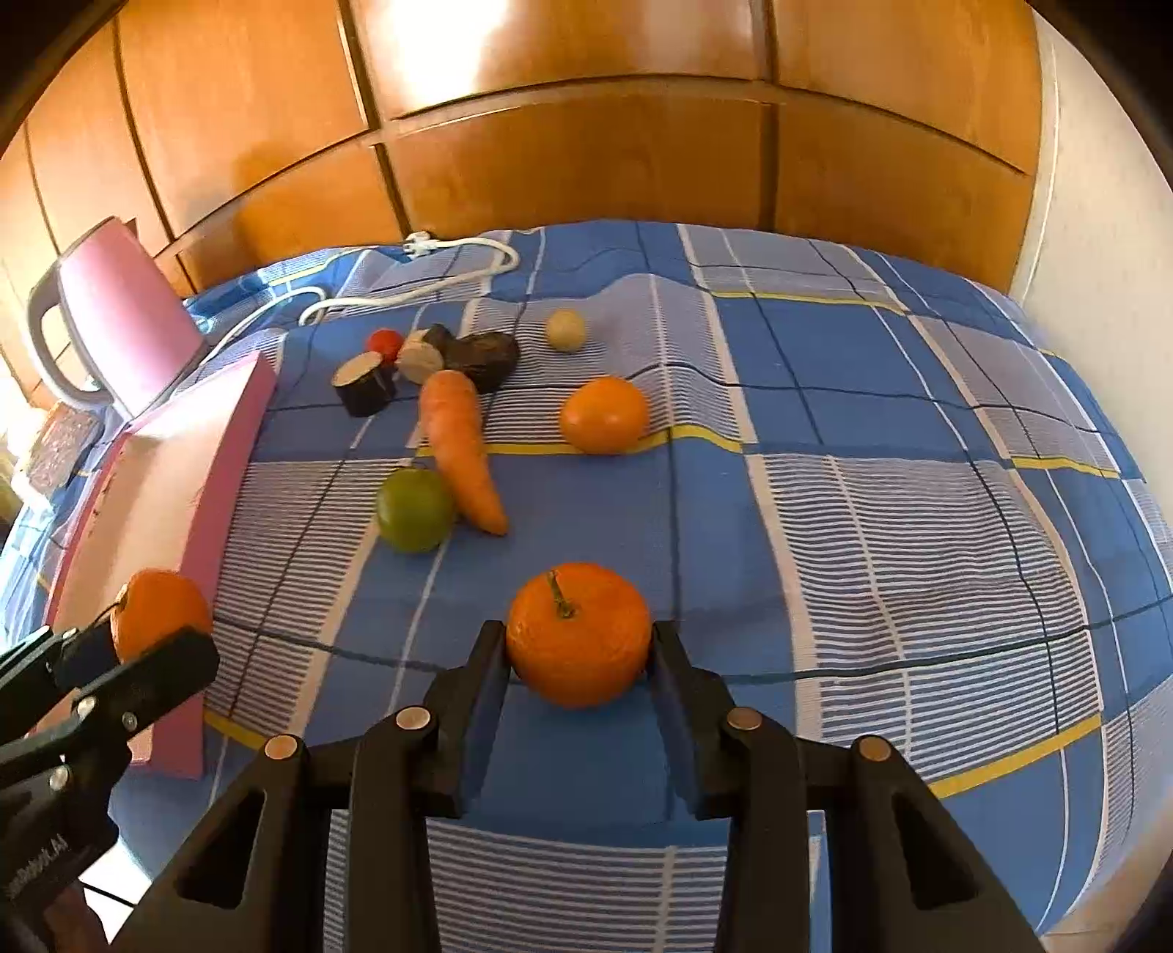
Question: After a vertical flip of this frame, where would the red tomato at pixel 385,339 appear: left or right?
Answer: left

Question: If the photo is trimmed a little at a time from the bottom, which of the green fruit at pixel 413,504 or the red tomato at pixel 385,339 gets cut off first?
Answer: the green fruit

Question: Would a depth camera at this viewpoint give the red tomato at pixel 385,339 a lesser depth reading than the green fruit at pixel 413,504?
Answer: no

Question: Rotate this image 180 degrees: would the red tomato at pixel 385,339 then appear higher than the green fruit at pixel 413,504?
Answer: no

